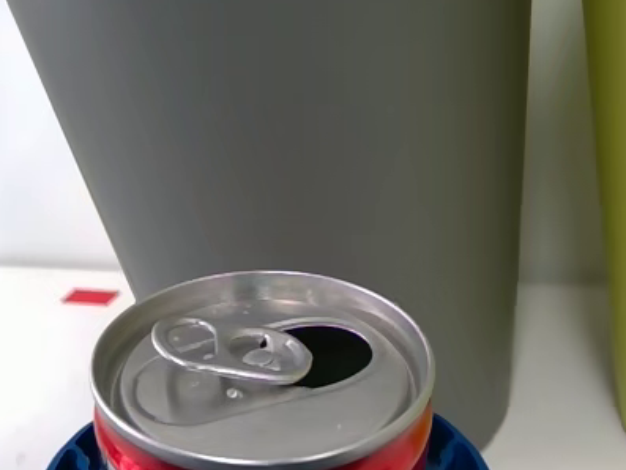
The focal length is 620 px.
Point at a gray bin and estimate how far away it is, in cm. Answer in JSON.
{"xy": [358, 55], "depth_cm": 16.5}
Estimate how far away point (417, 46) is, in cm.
16.9
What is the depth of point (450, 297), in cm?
21.5
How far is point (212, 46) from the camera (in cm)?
16.3
